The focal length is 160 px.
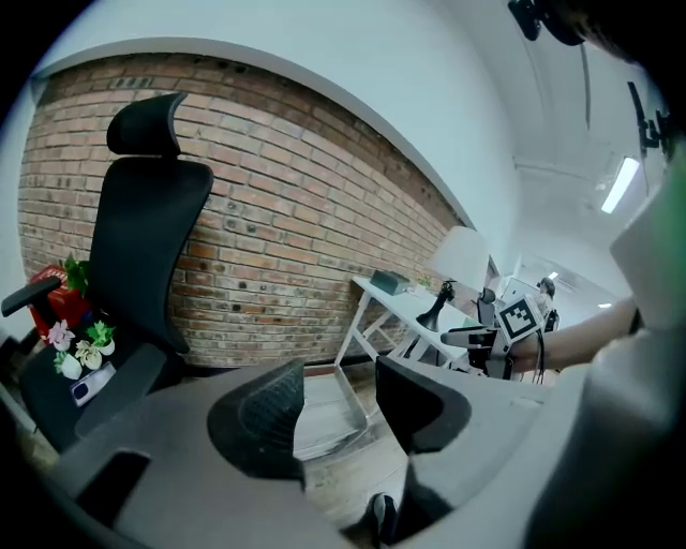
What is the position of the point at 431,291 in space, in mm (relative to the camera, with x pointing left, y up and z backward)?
(-840, -136, -1408)

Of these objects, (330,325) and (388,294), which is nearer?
(388,294)

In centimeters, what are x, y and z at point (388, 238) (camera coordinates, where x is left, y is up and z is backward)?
(-27.0, 22.0, -90.4)

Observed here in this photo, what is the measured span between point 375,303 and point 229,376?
1068mm

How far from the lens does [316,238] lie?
70.5 centimetres

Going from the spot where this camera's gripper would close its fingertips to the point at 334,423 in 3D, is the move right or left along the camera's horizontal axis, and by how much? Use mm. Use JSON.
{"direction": "left", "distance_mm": 33}

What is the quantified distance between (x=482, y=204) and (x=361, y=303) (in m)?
1.37

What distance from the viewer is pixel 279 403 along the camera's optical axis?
0.243ft

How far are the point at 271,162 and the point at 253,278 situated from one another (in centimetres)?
46.6

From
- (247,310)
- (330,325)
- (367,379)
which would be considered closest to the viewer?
(247,310)

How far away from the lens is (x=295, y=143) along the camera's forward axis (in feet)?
1.65

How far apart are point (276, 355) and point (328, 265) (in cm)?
61.5

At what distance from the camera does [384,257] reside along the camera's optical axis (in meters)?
0.95

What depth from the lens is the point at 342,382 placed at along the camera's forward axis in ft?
2.09

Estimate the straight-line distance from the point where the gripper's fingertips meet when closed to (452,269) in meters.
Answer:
0.47

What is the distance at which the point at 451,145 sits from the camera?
2.170ft

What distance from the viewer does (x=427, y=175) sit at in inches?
30.54

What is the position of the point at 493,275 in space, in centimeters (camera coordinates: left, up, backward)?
(-315.6, 3.5, -265.6)

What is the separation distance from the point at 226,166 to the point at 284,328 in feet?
2.53

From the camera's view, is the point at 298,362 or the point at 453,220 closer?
the point at 298,362

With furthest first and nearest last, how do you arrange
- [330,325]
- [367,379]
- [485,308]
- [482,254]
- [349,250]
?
[485,308], [367,379], [330,325], [349,250], [482,254]

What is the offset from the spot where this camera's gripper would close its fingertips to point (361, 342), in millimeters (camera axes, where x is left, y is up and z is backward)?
(-90, -272, -655)

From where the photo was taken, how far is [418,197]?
89.0 cm

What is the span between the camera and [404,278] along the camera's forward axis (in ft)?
3.08

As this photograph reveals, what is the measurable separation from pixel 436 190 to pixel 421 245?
397 mm

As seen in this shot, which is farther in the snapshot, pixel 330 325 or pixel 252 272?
pixel 330 325

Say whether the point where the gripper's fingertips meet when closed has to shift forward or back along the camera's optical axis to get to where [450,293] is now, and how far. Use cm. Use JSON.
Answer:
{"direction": "forward", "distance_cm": 40.3}
